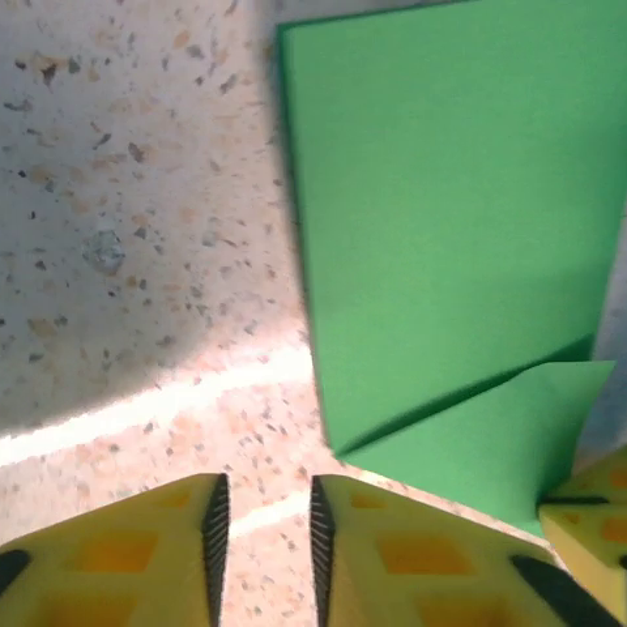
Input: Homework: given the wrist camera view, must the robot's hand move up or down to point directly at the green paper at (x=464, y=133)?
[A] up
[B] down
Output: A
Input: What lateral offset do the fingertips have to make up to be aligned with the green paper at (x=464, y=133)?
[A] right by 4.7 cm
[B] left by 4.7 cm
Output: A
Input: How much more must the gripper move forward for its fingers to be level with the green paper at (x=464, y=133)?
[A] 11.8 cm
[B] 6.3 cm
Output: B
